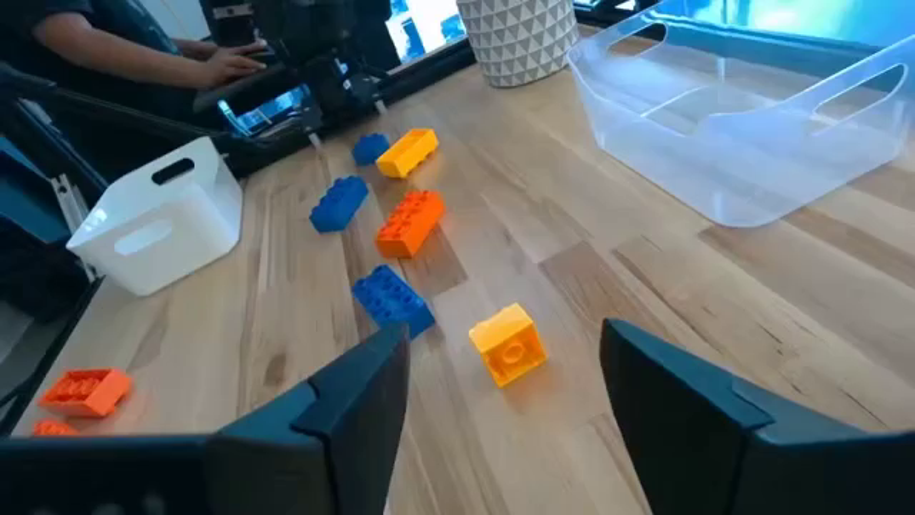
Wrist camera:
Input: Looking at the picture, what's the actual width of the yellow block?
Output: 3.3 cm
